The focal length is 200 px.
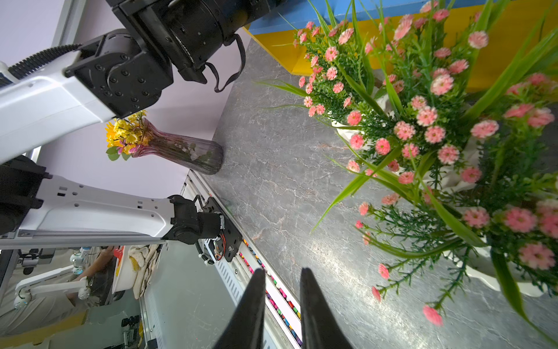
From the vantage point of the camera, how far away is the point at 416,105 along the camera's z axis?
13.7 cm

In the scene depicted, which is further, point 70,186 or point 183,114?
point 183,114

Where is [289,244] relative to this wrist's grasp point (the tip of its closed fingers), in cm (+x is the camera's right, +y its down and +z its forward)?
(1.7, 8.2, 27.7)

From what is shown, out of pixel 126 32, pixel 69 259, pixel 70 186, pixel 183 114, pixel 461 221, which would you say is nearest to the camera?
pixel 461 221

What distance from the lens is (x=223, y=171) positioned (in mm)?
586

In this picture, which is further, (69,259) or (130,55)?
(69,259)

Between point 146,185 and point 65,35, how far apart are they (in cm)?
41.1

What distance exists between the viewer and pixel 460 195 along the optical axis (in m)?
0.122

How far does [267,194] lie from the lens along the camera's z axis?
440 millimetres

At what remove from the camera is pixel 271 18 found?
308mm

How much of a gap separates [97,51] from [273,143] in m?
0.320

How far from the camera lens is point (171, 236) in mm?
419

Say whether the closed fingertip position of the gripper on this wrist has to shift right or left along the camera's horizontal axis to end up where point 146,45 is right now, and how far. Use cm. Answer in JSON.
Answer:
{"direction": "left", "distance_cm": 12.5}

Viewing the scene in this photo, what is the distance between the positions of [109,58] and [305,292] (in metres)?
0.239

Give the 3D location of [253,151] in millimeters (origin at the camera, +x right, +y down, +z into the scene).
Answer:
(-70, -45, 505)

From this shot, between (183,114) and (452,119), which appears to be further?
(183,114)

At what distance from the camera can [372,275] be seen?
0.888ft

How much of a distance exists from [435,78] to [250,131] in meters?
0.452

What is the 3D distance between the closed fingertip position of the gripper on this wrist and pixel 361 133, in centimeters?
10.9

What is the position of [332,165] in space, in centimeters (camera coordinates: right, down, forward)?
(9.2, -0.6, 34.4)

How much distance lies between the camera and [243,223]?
477 mm

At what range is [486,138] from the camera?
0.368 feet

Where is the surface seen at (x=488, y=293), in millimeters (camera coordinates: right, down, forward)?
(212, 118, 199)

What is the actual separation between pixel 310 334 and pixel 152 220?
406mm

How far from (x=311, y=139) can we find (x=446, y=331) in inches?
12.00

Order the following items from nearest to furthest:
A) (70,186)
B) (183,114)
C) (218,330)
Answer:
(70,186), (218,330), (183,114)

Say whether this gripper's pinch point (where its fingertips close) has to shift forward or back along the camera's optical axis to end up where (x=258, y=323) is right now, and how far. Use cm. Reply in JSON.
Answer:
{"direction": "back", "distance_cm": 2.1}
